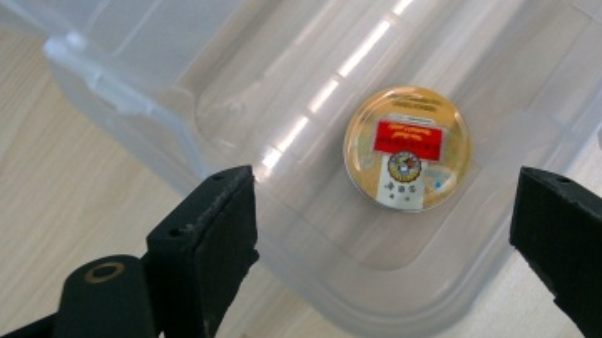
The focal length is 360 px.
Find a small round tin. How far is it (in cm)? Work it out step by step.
Pixel: (408, 148)
Endpoints: (345, 148), (470, 148)
Size in pixels = 470 − 345 = 125 px
Real size ≈ 7.0 cm
Distance = focal length × real size ÷ size in pixels = 360 × 7.0 ÷ 125 = 20.2 cm
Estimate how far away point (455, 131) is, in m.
0.201
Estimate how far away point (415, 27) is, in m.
0.237
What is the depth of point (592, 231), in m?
0.073
